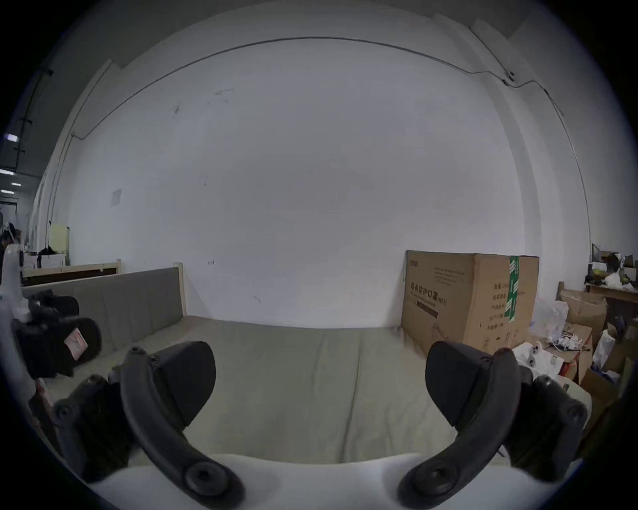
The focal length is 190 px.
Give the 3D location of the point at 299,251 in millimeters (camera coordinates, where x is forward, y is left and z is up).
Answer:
(1112, 114, 24)

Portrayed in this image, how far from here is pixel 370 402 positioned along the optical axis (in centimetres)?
46.7

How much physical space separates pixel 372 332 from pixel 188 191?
61.56 inches

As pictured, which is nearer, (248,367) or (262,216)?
(248,367)

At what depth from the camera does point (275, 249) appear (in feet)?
3.653

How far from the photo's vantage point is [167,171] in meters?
1.108

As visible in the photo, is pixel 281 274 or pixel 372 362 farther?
pixel 281 274

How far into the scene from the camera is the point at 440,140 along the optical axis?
1.039 metres

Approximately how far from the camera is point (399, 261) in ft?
3.620

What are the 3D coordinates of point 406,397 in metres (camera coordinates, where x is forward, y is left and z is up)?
(0.467, -0.291, -0.473)

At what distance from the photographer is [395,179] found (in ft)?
3.538

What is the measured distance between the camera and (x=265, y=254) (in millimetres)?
1115

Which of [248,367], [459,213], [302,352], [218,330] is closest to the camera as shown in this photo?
[248,367]

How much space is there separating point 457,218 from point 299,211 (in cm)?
107.3

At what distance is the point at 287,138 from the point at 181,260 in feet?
3.685

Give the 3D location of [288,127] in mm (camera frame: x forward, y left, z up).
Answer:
(1083, 208, 864)

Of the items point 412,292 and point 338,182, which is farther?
point 338,182

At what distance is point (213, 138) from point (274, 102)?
1.724 feet

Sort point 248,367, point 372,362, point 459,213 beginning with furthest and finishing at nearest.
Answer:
point 459,213 → point 372,362 → point 248,367

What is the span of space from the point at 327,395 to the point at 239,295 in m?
0.841

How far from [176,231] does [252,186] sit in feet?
2.202

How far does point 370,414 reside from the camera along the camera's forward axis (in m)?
0.411

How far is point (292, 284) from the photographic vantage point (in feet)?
3.666
